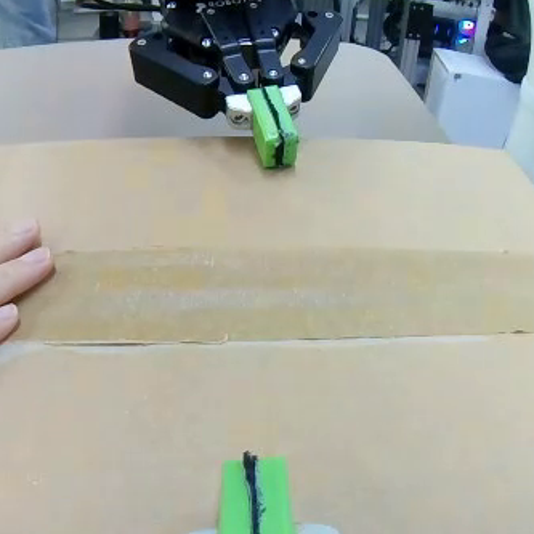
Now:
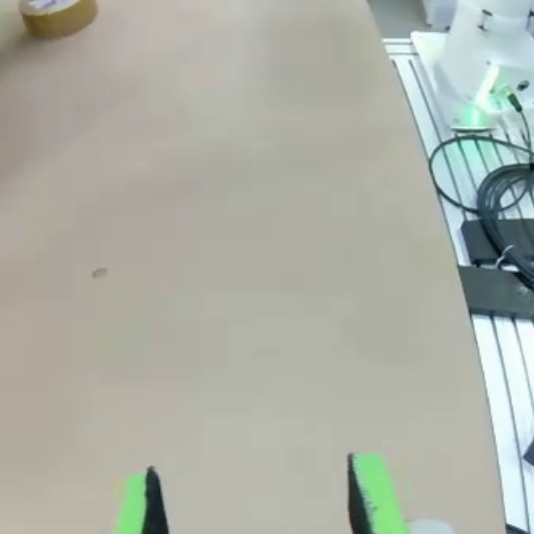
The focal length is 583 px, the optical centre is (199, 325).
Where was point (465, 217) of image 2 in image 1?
out of view
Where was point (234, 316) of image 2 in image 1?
hidden
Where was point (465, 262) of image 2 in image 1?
out of view
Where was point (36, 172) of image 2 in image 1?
out of view
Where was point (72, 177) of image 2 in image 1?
out of view
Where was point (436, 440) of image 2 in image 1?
out of view
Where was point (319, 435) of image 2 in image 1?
out of view
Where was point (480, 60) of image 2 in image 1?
out of view
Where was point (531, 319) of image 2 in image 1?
out of view
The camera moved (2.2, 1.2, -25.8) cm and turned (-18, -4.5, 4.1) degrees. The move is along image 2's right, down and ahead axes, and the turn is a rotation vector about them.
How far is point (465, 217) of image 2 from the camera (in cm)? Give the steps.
Same point in image 1: out of view, so can't triangulate
Depth by eye ≈ 72.3 cm
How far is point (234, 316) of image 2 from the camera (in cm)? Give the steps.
Same point in image 1: hidden, so can't triangulate
Depth by eye ≈ 53.7 cm
